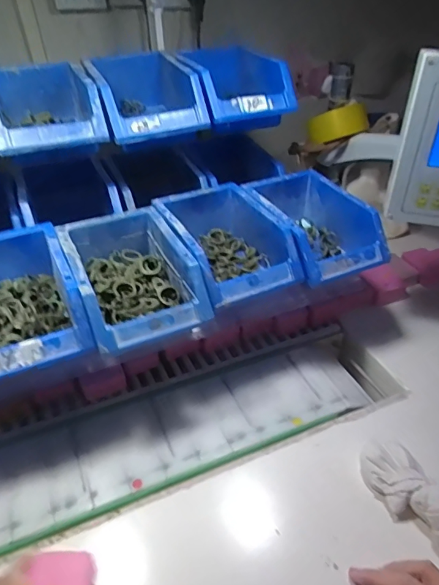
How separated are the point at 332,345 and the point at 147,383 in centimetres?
26.9

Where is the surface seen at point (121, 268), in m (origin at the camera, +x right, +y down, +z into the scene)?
(-0.116, -0.028, 0.544)

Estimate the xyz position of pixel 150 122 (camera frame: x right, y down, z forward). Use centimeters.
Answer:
(-8.4, -20.9, 56.4)

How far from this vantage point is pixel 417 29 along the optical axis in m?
0.776

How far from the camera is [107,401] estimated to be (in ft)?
1.843

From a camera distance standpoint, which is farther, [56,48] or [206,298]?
[56,48]

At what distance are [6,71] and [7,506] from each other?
53.2 cm

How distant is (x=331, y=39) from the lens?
1.060 meters

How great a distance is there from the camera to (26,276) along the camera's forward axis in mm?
553

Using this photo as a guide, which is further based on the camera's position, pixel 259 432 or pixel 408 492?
pixel 259 432

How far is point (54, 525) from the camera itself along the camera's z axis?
44.1 cm

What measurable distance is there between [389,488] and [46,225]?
471mm

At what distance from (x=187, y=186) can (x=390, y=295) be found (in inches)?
14.13

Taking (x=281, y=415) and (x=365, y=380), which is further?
(x=365, y=380)

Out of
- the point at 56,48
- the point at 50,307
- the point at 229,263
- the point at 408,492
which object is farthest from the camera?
the point at 56,48

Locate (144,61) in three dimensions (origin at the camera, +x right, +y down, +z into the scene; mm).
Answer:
(-110, -342, 681)

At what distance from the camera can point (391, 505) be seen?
1.457 ft

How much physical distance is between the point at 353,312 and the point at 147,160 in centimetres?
40.1

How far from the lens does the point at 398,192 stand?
0.561m

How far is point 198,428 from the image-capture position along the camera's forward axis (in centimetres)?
52.3

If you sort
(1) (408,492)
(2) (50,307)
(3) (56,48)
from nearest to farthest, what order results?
(1) (408,492), (2) (50,307), (3) (56,48)

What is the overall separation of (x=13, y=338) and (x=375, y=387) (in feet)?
1.465

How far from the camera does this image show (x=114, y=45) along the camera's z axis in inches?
35.71
